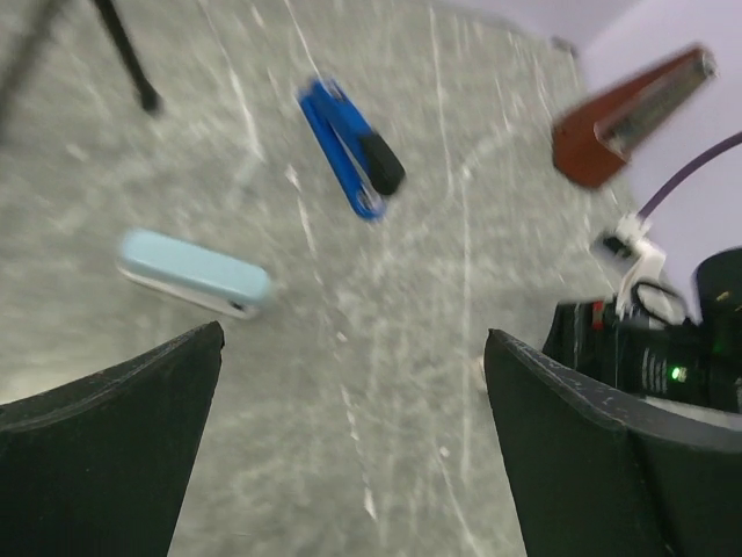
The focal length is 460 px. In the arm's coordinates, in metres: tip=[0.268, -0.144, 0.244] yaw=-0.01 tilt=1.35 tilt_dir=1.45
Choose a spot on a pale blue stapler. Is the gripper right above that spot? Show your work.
Pale blue stapler: pixel (233, 287)
Spot straight below the gripper: (213, 421)
Offset right in the picture ≈ -0.009 m (as if seen from straight overhead; perspective puts the point's pixel right of the landing spot)
Offset up in the picture ≈ 0.086 m
Picture right, in the arm's axes = (cos(yaw), sin(yaw)) = (cos(-0.01), sin(-0.01)) = (1.000, -0.010)
Picture up, in the arm's axes = (-sin(yaw), cos(yaw)) = (0.010, 1.000)
Move = offset right · picture right + offset up · picture up = -0.009 · (1.000, -0.010) + 0.086 · (0.010, 1.000) = (-0.008, 0.086) m
Goal = tip + move = (0.268, -0.144) + (-0.008, 0.086) = (0.260, -0.058) m
Distance to move = √((-0.008)² + 0.086²) = 0.086 m
Lined up (within 0.02 m)? 0.086 ≥ 0.02, so no
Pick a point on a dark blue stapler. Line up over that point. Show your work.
Dark blue stapler: pixel (369, 171)
Spot straight below the gripper: (213, 421)
Offset right in the picture ≈ 0.097 m
Offset up in the picture ≈ 0.229 m
Picture right, in the arm's axes = (cos(yaw), sin(yaw)) = (cos(-0.01), sin(-0.01)) = (1.000, -0.010)
Picture up, in the arm's axes = (-sin(yaw), cos(yaw)) = (0.010, 1.000)
Move = offset right · picture right + offset up · picture up = 0.097 · (1.000, -0.010) + 0.229 · (0.010, 1.000) = (0.099, 0.228) m
Goal = tip + move = (0.268, -0.144) + (0.099, 0.228) = (0.367, 0.084) m
Distance to move = √(0.099² + 0.228²) = 0.249 m
Already lined up (within 0.02 m)? 0.249 ≥ 0.02, so no
